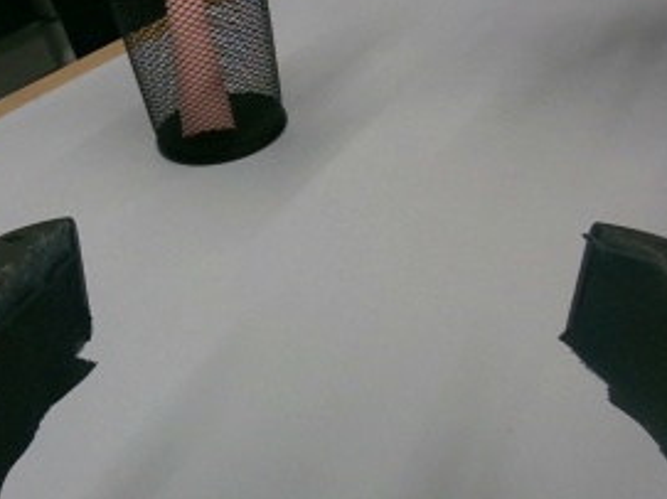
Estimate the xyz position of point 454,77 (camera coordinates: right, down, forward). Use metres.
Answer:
(0.079, -0.115, 0.367)

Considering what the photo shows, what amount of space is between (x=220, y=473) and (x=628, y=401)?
0.397ft

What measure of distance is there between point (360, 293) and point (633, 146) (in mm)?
168

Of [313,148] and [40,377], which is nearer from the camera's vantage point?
[40,377]

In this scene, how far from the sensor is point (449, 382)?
0.595 feet

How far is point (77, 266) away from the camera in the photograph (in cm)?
9.1

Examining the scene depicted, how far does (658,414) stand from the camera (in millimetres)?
79

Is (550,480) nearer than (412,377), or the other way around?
(550,480)

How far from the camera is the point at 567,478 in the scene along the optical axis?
15.3 cm

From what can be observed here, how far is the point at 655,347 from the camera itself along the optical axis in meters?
0.079

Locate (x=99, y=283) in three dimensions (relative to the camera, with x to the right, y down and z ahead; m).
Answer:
(-0.108, 0.016, 0.238)

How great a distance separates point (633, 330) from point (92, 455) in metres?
0.163

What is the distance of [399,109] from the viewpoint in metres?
0.338

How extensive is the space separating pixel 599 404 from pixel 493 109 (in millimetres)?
205

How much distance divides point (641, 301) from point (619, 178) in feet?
0.674

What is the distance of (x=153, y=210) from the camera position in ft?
0.918

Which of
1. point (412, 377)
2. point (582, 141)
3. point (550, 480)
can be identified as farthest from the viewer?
point (582, 141)

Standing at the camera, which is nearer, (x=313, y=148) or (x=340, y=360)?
(x=340, y=360)

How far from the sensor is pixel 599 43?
1.268 feet

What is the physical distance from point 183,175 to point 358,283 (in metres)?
0.140

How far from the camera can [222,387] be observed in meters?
0.188

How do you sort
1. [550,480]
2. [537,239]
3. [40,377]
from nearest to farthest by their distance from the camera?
[40,377], [550,480], [537,239]

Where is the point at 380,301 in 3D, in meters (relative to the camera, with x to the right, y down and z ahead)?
(0.018, 0.021, 0.214)
